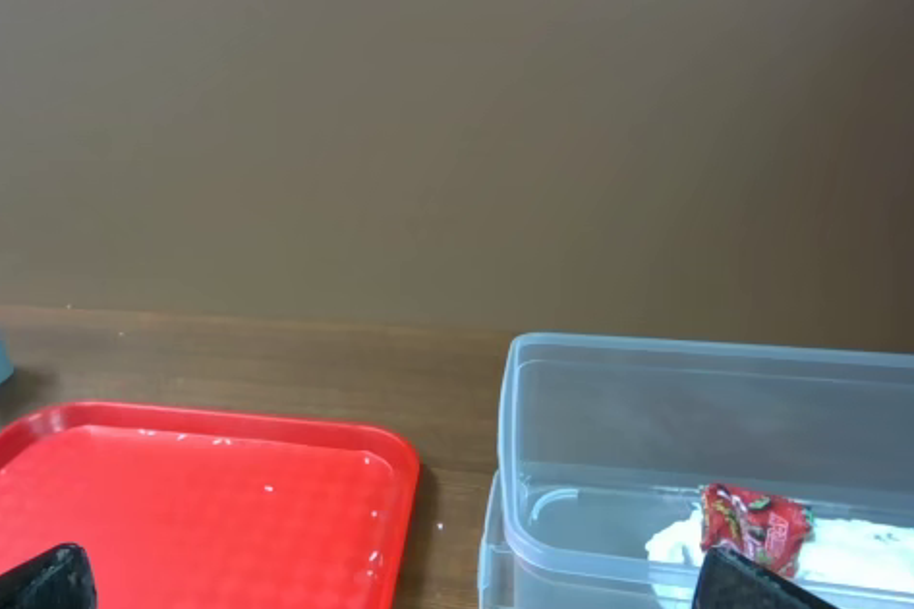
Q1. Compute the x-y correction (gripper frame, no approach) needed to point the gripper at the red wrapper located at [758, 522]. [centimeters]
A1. right: 19.5; down: 15.5

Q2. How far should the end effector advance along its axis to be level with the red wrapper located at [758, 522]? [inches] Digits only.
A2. 7.7

